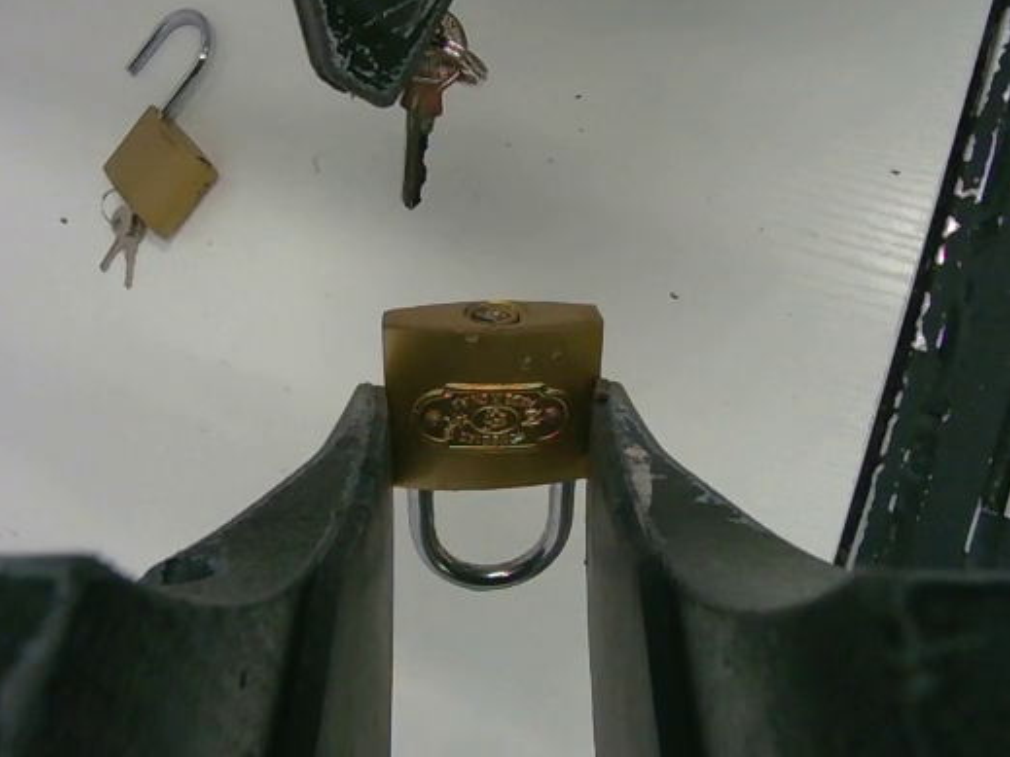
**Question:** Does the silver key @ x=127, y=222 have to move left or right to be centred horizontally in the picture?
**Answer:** right

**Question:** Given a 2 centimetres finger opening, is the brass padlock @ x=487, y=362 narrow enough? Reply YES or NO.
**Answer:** NO

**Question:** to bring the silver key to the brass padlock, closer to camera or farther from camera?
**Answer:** closer

